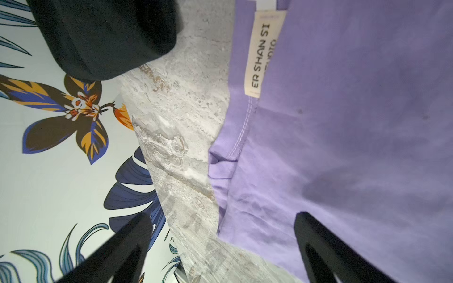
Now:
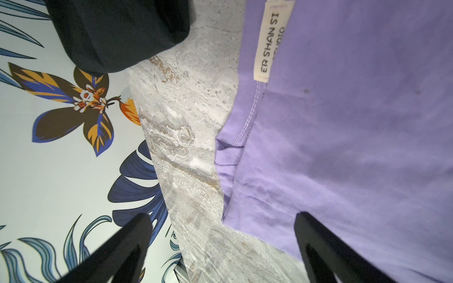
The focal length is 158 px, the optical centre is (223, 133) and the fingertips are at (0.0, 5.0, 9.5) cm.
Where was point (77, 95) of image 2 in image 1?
[68, 103]
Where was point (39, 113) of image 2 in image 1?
[29, 123]
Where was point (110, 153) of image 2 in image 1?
[105, 161]
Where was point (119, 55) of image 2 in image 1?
[106, 65]
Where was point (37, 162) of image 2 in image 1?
[29, 173]
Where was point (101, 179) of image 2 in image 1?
[96, 187]
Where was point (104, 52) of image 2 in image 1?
[92, 61]
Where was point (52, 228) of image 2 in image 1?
[47, 239]
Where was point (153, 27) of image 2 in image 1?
[136, 38]
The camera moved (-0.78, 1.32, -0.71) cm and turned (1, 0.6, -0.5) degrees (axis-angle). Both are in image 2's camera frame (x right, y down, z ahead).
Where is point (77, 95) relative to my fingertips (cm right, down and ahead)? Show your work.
In image 1: (68, 103)
Lens distortion: small, but non-square pixels can throw off triangulation
Depth ~ 21.5 cm
Right of the camera ~ -19.9 cm
Down from the camera ~ -4.7 cm
From the fingertips = (right, down, depth) - fingertips = (-19.9, -4.7, 21.5) - (0.0, 5.0, 9.5) = (-19.9, -9.7, 12.0) cm
Between the fingers? no
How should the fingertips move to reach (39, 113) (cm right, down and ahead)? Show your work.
In image 1: (29, 123)
Lens distortion: small
With the camera's turn undone = (29, 123) rotated by (-1, -0.6, 0.5) degrees = (25, 124)
Shift in x = 25 - 39 = -14 px
Pixels from centre = 25 - 223 = -198 px
Depth = (focal length * move right - pixels from centre * move ahead) / shift = (158 * (-0.78) - (-198) * (-0.71)) / (-14) = (-123.24 - 140.58) / (-14) = -263.82 / (-14) = 18.8 cm
Right of the camera ~ -21.9 cm
Down from the camera ~ -2.2 cm
From the fingertips = (right, down, depth) - fingertips = (-21.9, -2.2, 18.8) - (0.0, 5.0, 9.5) = (-21.9, -7.2, 9.3) cm
Between the fingers? no
